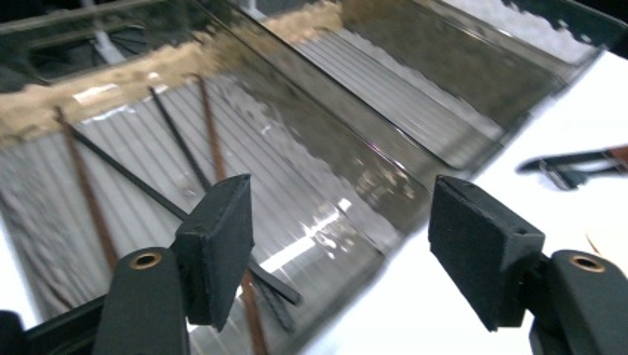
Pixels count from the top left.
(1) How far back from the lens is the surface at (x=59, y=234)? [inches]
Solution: About 7.8 in.
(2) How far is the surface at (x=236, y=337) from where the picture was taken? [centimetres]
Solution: That's 17.7 cm.
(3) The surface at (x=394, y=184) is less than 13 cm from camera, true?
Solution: no
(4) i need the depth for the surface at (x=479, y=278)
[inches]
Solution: Roughly 3.0 in from the viewpoint.
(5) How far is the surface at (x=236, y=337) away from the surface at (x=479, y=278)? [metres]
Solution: 0.145 m
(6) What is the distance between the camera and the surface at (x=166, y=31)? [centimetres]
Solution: Around 27.1 cm.
